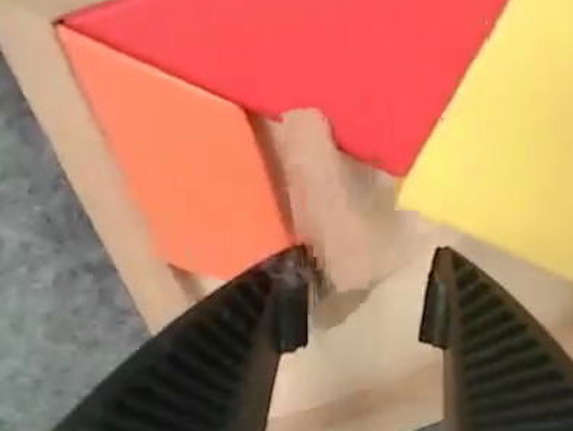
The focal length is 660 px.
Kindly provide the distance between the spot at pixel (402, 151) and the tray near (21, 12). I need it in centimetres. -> About 7.4 cm.
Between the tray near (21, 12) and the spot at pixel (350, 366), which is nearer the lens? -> The tray near (21, 12).
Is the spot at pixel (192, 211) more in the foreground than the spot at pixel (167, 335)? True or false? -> False.
